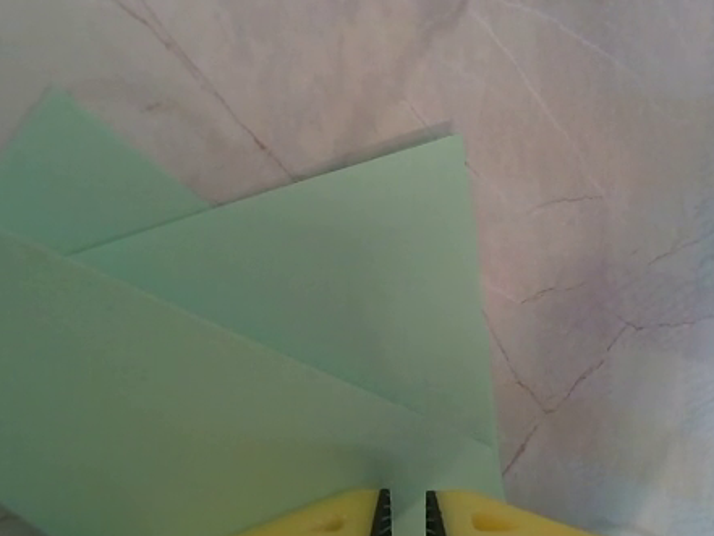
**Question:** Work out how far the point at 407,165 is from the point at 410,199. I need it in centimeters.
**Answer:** ~0.5 centimeters.

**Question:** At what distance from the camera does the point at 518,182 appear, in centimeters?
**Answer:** ~10.8 centimeters.

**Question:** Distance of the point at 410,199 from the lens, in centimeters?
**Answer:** ~9.1 centimeters.

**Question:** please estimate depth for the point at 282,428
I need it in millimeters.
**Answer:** ~82 millimeters.

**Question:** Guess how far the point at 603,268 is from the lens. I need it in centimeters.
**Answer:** ~13.3 centimeters.

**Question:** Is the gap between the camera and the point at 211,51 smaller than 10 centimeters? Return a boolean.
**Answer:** True

